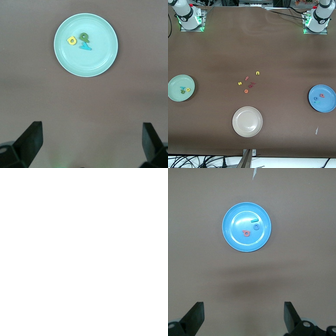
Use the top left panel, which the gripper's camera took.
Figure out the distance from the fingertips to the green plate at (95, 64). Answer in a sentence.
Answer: From the end effector fingertips to the green plate at (95, 64) it is 404 mm.
